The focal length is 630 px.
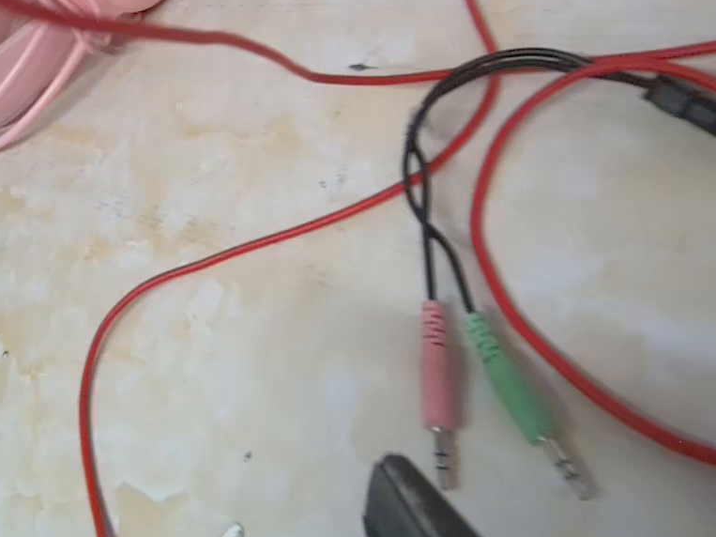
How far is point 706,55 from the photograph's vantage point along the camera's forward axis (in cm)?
23.6

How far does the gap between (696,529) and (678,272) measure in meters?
0.06

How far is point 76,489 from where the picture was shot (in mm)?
235

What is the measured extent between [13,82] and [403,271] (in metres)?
0.24

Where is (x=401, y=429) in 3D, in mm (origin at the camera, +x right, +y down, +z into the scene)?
(9, 42, 211)

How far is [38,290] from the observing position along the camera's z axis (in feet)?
0.96

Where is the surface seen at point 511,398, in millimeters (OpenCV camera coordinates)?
(37, 30, 202)

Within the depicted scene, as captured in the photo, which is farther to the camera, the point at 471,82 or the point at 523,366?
the point at 471,82

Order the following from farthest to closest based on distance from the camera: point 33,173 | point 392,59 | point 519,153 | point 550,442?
point 33,173, point 392,59, point 519,153, point 550,442

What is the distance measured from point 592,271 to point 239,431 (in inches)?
4.60

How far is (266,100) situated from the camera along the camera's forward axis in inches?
11.72

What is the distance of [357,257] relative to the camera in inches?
9.55

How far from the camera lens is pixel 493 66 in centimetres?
25.6

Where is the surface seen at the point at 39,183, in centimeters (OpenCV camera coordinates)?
(-18.1, -4.2, 33.3)

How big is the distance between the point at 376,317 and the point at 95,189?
0.17m

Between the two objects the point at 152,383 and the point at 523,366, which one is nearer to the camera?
the point at 523,366

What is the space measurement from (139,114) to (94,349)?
0.13m

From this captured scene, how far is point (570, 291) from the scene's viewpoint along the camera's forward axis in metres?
0.21

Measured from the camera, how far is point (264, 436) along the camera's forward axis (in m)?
0.22

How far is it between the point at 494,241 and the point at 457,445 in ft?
0.20

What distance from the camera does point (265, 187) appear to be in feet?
0.89

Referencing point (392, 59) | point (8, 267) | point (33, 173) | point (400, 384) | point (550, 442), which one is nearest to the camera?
point (550, 442)

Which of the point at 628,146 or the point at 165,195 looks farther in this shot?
the point at 165,195
